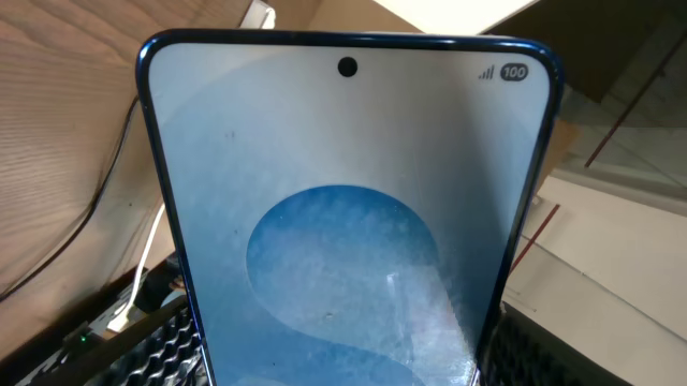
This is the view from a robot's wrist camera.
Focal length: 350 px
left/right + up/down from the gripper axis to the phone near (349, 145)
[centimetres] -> 0.2 cm right / 5.1 cm up.
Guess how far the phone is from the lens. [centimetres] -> 6.8 cm.
